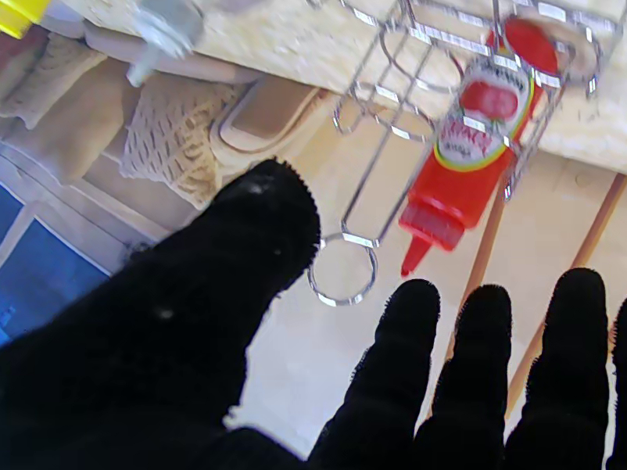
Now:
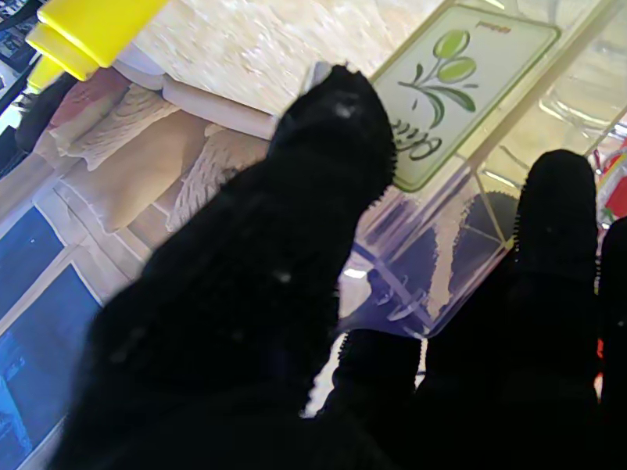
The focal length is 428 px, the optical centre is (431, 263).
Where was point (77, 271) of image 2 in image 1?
[44, 224]
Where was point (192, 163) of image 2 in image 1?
[133, 110]
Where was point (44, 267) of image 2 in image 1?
[8, 225]
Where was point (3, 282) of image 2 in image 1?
out of view
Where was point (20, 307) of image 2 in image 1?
out of view
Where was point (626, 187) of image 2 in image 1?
[473, 89]
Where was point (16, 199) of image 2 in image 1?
out of view
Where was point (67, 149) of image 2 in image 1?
out of view
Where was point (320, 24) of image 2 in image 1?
out of view
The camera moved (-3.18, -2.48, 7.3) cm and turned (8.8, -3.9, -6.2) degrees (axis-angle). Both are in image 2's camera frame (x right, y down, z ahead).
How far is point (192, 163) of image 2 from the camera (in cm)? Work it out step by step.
Match in image 1: (133, 110)
Lens distortion: small
Without the rotation = (133, 110) rotated by (-8.8, 3.9, 6.2) degrees = (199, 159)
Parallax in x = 199 − 192 = 7 px, too small to triangulate
Depth by eye ≈ 56.5 cm
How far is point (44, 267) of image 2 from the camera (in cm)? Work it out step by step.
Match in image 1: (8, 225)
Lens distortion: too large to triangulate
Depth by eye ≈ 54.8 cm
